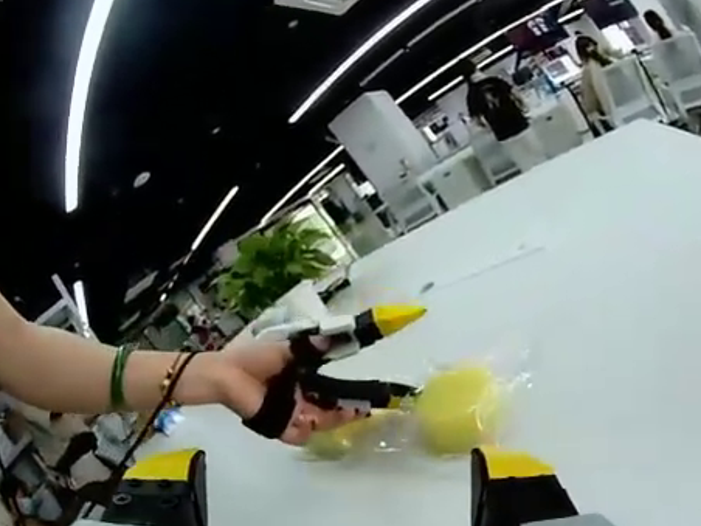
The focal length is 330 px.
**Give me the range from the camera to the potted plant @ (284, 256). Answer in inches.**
The depth is 36.1in.

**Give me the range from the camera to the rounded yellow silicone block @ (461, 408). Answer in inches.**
The depth is 9.8in.

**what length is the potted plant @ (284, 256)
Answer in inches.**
I'd say 14.7in.

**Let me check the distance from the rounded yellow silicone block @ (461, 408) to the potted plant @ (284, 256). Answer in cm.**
The distance is about 75.2cm.

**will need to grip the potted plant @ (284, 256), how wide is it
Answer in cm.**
Close to 19.6cm.

